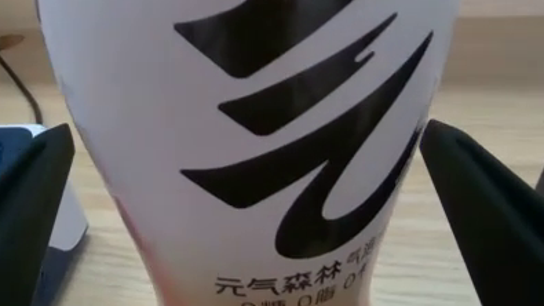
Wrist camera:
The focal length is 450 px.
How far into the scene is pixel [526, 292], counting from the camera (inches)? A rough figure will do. It's 3 in away.
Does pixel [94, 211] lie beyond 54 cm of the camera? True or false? False
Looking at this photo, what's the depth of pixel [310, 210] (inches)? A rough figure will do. 3 in or so.
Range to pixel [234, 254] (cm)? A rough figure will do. About 7 cm.
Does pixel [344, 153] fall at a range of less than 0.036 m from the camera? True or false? False
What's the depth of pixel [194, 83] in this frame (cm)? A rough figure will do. It's roughly 5 cm from the lens.
